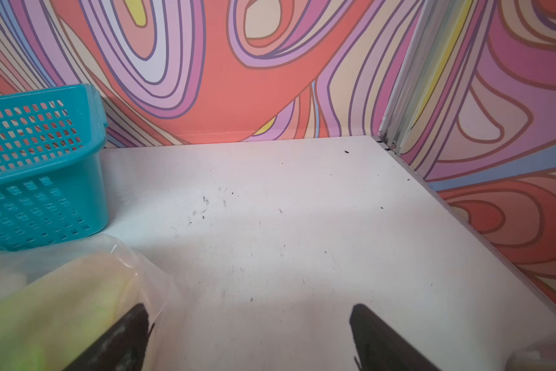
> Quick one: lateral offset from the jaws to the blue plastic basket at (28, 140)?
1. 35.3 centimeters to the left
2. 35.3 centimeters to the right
1.
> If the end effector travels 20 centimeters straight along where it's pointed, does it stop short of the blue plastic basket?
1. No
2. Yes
2.
